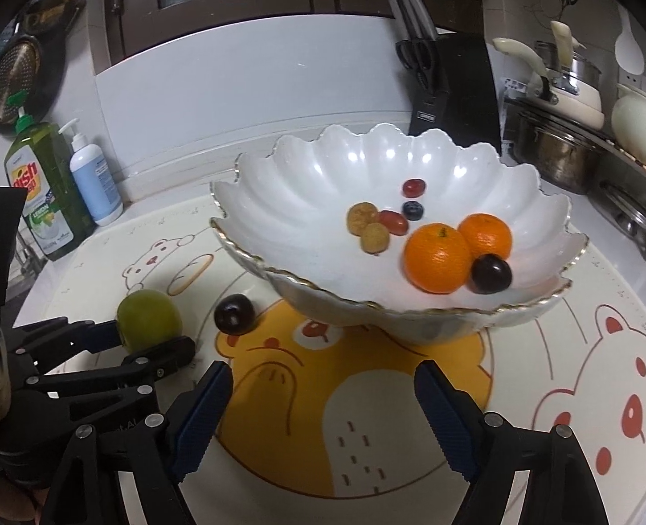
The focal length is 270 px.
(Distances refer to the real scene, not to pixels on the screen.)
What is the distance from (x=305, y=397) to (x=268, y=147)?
1.276ft

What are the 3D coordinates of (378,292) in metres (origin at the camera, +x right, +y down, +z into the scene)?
(0.037, 0.020, 0.181)

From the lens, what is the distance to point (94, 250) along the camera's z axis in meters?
0.29

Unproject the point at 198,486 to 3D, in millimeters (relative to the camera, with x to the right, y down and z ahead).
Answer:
(-65, 113, 95)

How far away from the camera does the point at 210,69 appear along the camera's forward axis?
1.044ft

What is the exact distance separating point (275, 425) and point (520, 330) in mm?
172

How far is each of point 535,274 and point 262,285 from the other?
199mm

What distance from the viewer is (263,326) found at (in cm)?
17.6

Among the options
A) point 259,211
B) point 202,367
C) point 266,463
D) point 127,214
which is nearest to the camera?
point 266,463

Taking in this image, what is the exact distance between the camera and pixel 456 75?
29.6 cm

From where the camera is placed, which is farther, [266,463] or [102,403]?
[266,463]

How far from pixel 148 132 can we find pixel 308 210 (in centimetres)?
32.4

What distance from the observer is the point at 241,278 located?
0.701ft

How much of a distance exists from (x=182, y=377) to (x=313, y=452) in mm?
94

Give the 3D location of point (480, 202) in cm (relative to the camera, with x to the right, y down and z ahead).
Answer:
(16.2, -6.5, 24.7)

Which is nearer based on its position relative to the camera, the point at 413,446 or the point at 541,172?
the point at 413,446

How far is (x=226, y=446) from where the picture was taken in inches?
4.50

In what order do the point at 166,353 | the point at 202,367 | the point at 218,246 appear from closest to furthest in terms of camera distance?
the point at 166,353 < the point at 202,367 < the point at 218,246

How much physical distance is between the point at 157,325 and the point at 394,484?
0.15 m

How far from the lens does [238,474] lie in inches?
4.04

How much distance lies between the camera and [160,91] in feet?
1.02

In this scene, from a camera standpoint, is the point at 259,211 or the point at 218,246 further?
the point at 218,246

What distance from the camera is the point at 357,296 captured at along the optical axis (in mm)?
180
